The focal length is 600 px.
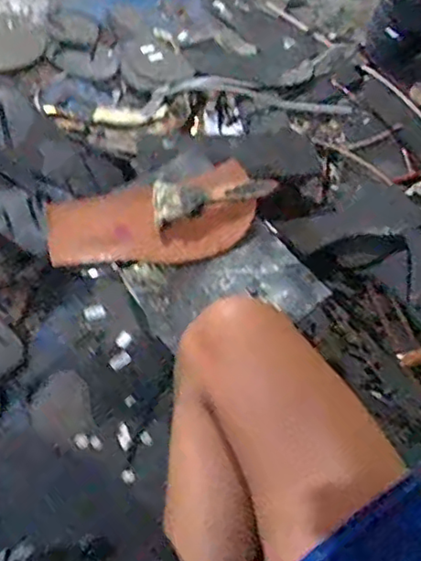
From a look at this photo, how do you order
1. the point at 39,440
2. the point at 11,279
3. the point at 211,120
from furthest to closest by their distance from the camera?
the point at 211,120 > the point at 11,279 > the point at 39,440

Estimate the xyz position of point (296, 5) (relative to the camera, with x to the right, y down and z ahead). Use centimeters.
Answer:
(16.2, -52.2, 110.7)

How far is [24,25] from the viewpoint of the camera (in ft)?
3.34

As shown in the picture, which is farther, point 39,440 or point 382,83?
point 382,83

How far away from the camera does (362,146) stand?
3.028ft

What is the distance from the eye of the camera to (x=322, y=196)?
846 millimetres

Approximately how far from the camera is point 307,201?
83.6 cm

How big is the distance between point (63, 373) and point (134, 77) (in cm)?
52.4

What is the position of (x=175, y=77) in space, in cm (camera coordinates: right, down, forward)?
(-5.9, -34.0, 97.2)

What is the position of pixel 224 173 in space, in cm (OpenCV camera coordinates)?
(1.6, -13.1, 72.1)

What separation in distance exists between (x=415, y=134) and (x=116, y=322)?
1.830ft

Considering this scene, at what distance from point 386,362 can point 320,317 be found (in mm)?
90

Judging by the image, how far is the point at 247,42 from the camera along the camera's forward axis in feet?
3.44

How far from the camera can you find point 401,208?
833 millimetres

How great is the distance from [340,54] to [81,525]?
847 millimetres

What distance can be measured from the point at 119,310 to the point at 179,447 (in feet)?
0.82

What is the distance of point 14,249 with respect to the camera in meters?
0.77

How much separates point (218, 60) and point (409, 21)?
338 mm

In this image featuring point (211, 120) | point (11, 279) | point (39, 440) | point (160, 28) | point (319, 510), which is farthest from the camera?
point (160, 28)

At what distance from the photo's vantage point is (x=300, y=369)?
0.54m

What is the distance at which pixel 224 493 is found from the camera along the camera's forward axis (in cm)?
52.2

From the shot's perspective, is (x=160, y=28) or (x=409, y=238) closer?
(x=409, y=238)
